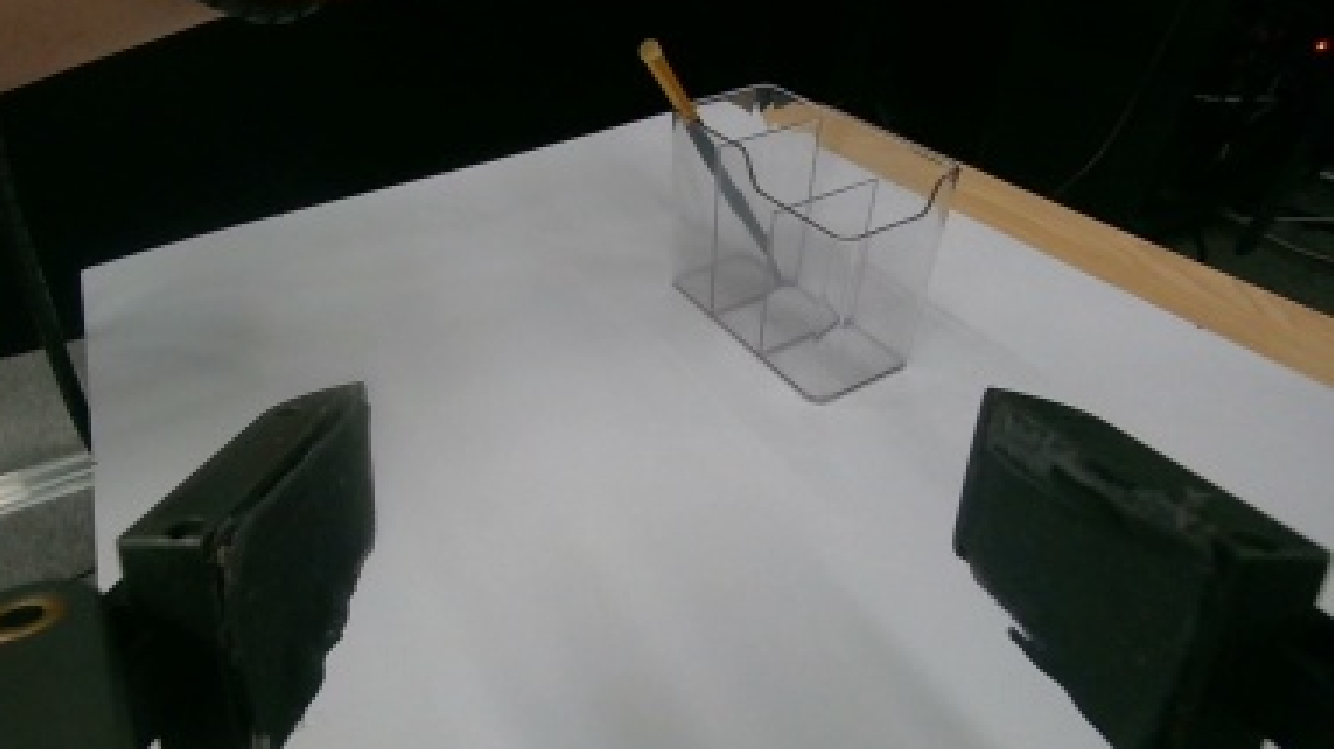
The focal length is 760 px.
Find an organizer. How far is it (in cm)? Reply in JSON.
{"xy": [817, 288], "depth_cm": 31.6}
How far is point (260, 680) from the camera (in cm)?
6.6
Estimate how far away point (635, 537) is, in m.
0.299
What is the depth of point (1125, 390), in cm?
34.7
